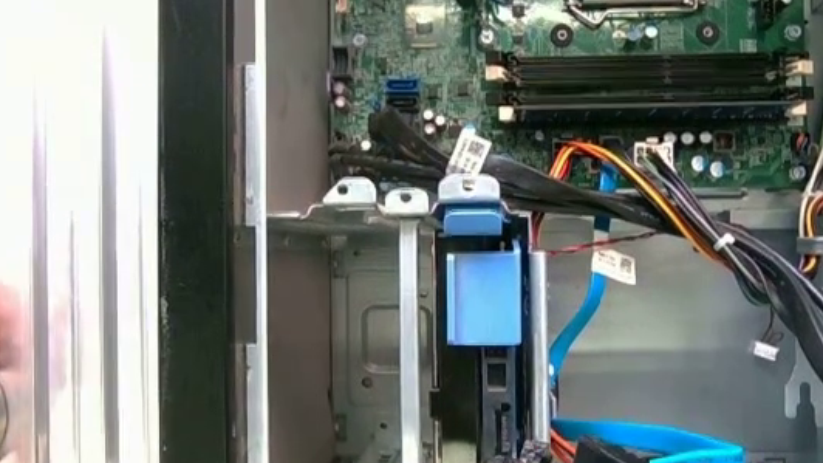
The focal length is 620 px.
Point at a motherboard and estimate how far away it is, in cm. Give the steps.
Location: (532, 3)
Endpoints: (333, 26), (806, 26)
Size in the image = 806 - 333 = 473 px
Real size ≈ 24.4 cm
Distance from the camera = focal length × real size / size in the image = 620 × 24.4 / 473 = 32.0 cm
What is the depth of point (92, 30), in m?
0.341
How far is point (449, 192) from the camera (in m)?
0.173
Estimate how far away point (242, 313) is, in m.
0.164
